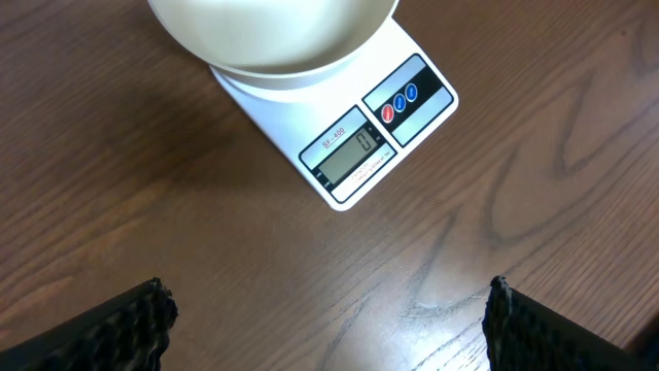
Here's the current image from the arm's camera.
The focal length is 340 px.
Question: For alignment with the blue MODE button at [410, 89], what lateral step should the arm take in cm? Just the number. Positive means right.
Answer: +6.9

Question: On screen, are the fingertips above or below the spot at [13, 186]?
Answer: below

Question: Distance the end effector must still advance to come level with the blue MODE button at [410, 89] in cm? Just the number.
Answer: 23.2

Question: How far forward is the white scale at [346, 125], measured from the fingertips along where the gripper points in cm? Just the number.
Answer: 20.9

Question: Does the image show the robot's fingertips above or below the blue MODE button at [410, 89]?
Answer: below

